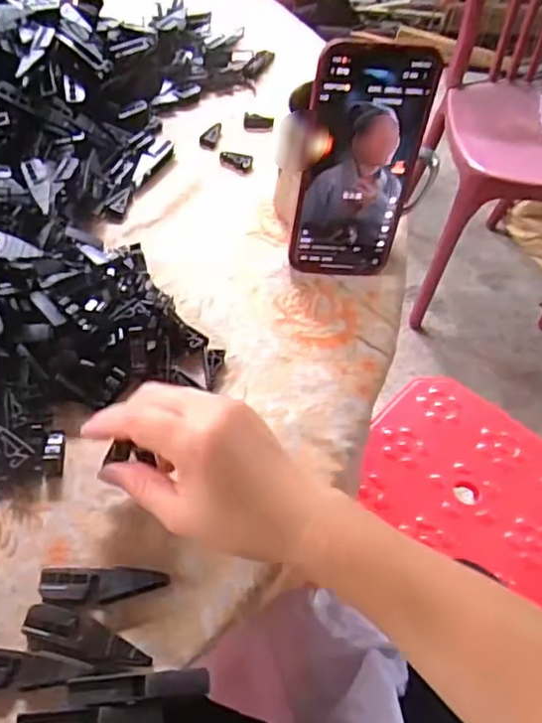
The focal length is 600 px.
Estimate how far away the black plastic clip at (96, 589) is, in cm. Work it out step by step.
Opposite edges: (38, 586), (169, 584)
Actual size across the line of sight ≈ 6.9 cm
Apparent size = √((169 - 38)² + (586 - 584)²) = 131 px
Depth = focal length × actual size / apparent size = 600 × 6.9 / 131 = 31.6 cm
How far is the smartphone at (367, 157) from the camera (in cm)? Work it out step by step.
Opposite edges: (387, 42), (331, 273)
Actual size across the line of sight ≈ 16.4 cm
Apparent size = √((387 - 331)² + (273 - 42)²) = 238 px
Depth = focal length × actual size / apparent size = 600 × 16.4 / 238 = 41.3 cm
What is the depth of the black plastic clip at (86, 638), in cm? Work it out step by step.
Opposite edges: (22, 627), (152, 659)
Actual size across the line of sight ≈ 6.7 cm
Apparent size = √((152 - 22)² + (659 - 627)²) = 134 px
Depth = focal length × actual size / apparent size = 600 × 6.7 / 134 = 30.0 cm
